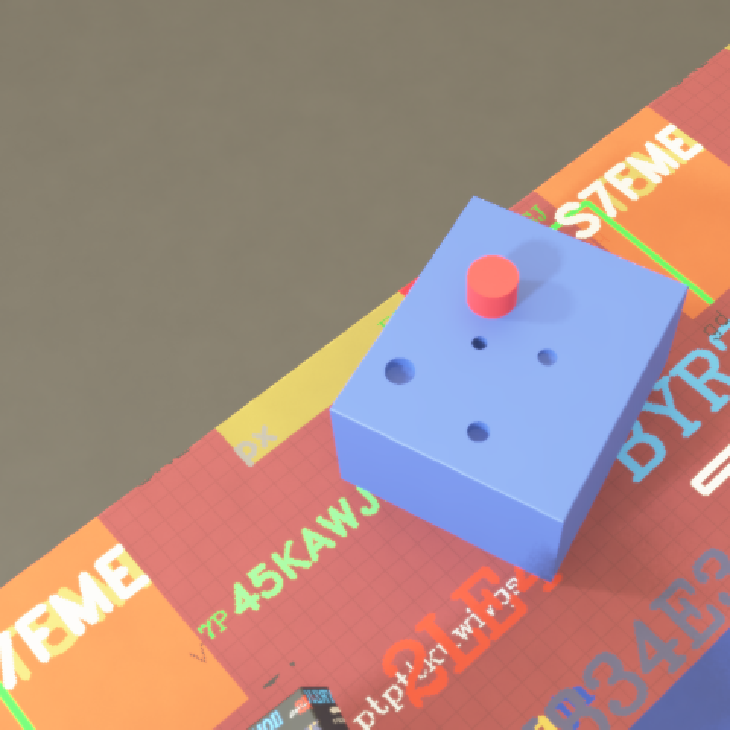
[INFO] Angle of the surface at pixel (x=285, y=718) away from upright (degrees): 59°
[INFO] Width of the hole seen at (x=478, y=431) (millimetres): 9 mm
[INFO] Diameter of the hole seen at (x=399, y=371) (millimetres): 13 mm
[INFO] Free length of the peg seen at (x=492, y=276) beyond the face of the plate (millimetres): 16 mm
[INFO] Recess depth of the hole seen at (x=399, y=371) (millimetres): 6 mm
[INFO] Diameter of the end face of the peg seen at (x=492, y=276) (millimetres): 21 mm
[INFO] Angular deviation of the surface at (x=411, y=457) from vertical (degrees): 1°
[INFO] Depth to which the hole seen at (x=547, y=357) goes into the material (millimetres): 3 mm
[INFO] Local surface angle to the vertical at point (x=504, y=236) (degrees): 90°
